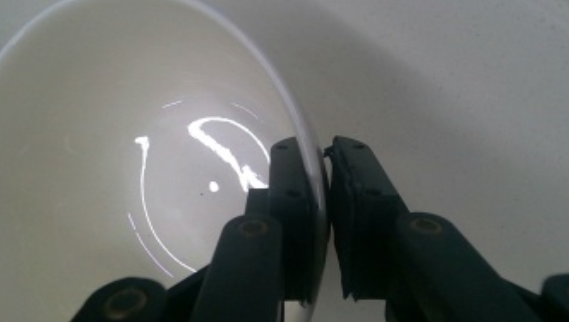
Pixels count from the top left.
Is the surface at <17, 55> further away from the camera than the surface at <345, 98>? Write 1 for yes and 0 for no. 0
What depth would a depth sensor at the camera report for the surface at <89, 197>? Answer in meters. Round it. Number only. 0.14
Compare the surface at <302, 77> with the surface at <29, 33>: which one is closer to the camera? surface at <29, 33>
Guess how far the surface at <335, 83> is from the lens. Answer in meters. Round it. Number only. 0.15
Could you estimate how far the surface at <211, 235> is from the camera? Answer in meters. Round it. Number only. 0.16
